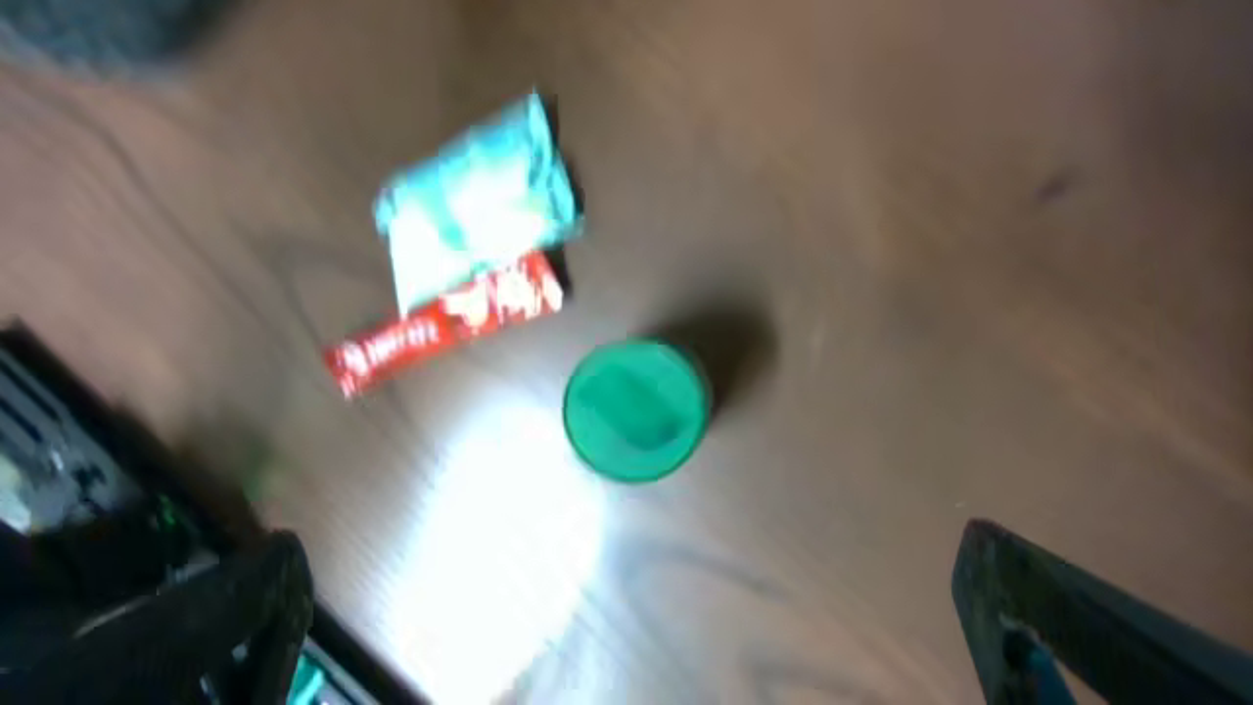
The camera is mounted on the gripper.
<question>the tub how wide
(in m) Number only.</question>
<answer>0.066</answer>
